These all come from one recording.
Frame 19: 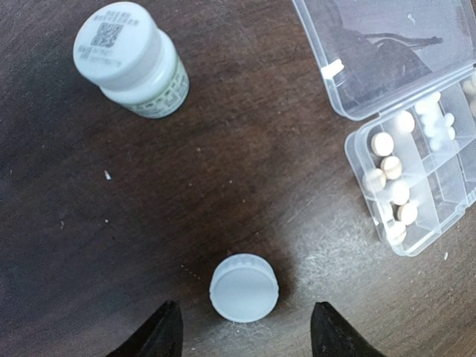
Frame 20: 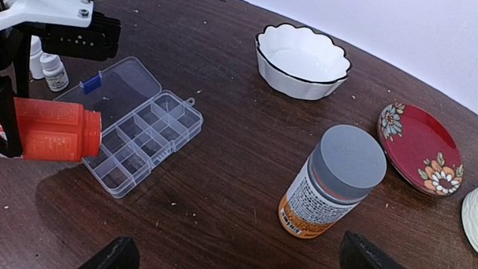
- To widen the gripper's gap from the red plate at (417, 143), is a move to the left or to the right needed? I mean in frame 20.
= left
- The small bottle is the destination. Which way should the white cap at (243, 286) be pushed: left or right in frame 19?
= left
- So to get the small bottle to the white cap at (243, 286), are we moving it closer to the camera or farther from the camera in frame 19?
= farther
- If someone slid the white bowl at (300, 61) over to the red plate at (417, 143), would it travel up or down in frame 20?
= down
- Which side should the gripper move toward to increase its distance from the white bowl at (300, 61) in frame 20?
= left
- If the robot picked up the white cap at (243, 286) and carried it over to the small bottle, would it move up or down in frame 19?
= up
